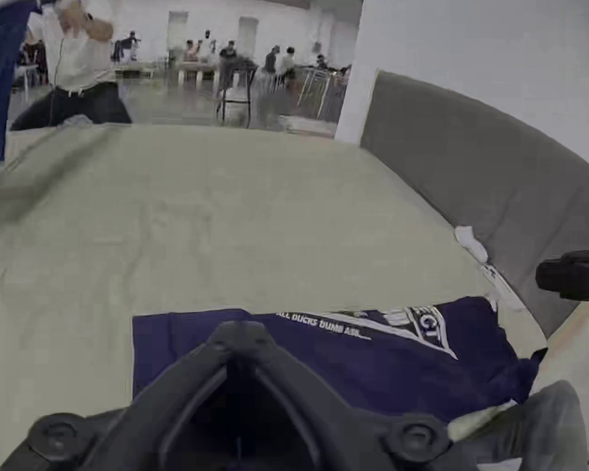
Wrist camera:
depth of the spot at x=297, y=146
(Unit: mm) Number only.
975
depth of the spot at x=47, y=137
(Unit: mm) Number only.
630
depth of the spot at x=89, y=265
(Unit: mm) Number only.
322
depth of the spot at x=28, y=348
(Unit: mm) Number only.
189
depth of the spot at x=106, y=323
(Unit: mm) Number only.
268
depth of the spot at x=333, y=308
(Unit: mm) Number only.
401
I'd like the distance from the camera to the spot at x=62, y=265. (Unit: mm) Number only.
300
